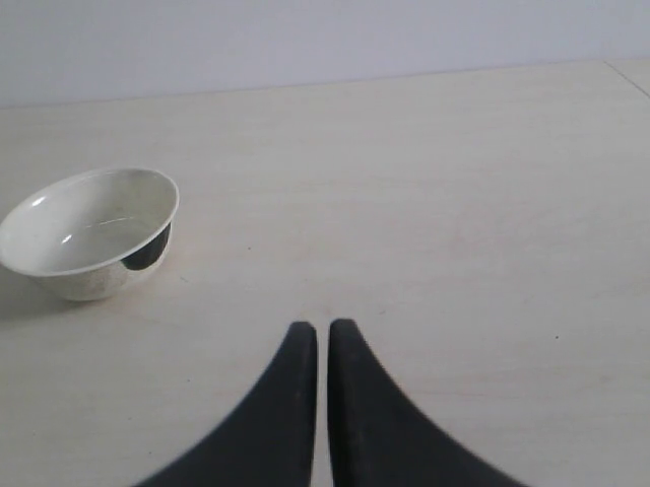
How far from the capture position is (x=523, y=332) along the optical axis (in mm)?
324

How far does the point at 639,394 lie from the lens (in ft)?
0.932

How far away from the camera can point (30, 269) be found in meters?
0.358

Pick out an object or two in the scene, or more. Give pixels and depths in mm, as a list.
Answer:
- white bowl (88, 233): 411 mm

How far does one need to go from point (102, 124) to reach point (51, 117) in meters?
0.080

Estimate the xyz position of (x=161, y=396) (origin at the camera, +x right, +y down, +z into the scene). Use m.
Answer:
(-0.097, 0.104, 0.303)

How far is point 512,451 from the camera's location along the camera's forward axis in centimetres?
26.3

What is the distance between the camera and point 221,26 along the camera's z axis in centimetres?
61.4

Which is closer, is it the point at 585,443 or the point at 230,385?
the point at 585,443

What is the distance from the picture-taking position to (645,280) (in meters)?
0.352

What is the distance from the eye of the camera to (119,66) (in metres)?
0.637

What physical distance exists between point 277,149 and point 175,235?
0.161m

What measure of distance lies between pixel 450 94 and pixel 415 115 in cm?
6.9

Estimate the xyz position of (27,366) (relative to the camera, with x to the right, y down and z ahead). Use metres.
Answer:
(-0.191, 0.093, 0.327)

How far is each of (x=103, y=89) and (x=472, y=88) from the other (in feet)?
1.549

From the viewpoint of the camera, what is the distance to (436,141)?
528 millimetres

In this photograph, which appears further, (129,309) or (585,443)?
(129,309)

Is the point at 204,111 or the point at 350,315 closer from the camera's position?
the point at 350,315
